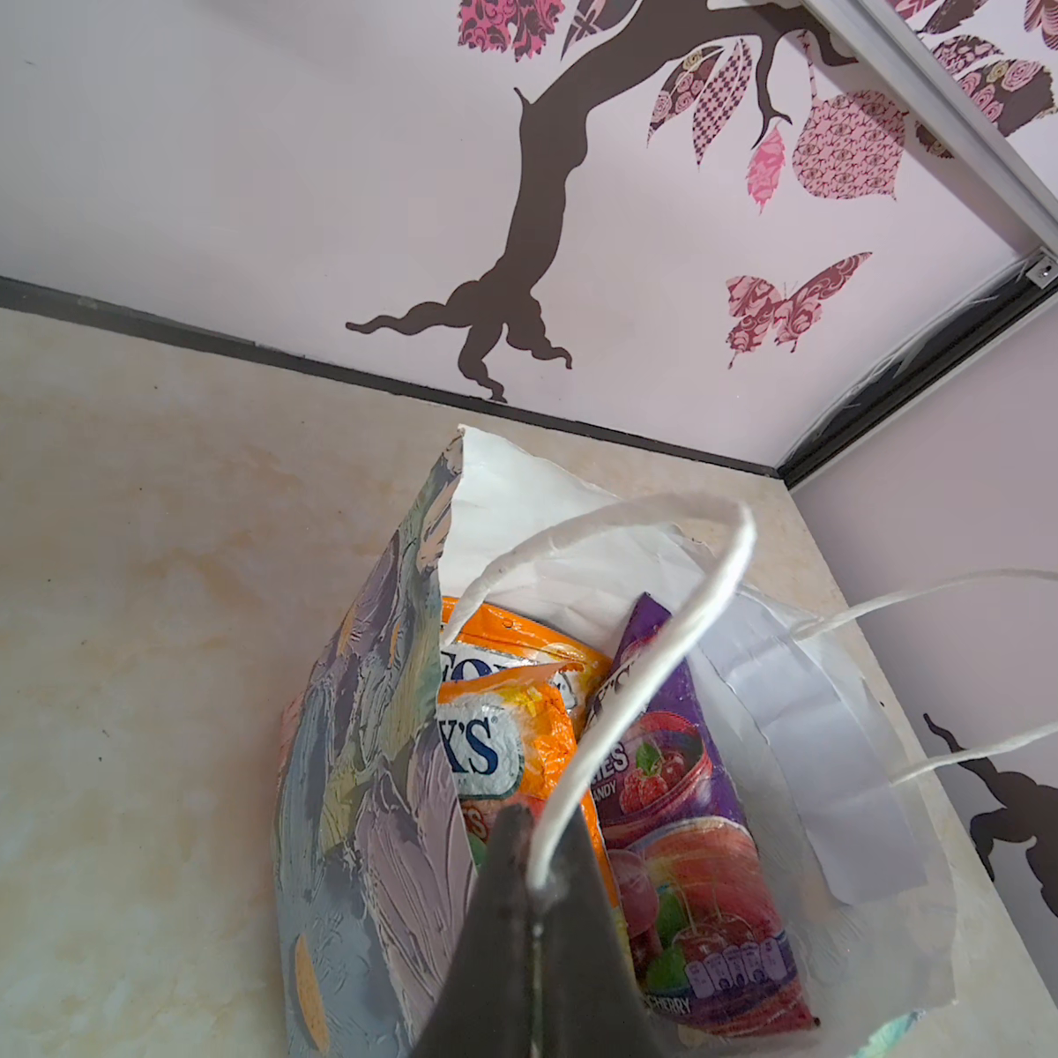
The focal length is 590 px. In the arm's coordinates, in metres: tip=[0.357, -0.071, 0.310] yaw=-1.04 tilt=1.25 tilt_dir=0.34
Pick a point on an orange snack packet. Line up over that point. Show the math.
Orange snack packet: pixel (492, 733)
Spot straight below the gripper: (223, 1004)
Gap right in the image ≈ 0.044 m
Gap up in the image ≈ 0.063 m
Image right, in the arm's axes = (cos(yaw), sin(yaw)) = (cos(-1.04), sin(-1.04)) = (0.506, -0.862)
Image up, in the arm's axes = (-sin(yaw), cos(yaw)) = (0.862, 0.506)
Move = gap right × image right + gap up × image up = 0.044 × (0.506, -0.862) + 0.063 × (0.862, 0.506) = (0.077, -0.006) m
Target = tip + move = (0.357, -0.071) + (0.077, -0.006) = (0.434, -0.077) m
Distance to move = √(0.077² + (-0.006)²) = 0.077 m
Lined up before the move (within 0.02 m)? 0.077 ≥ 0.02, so no
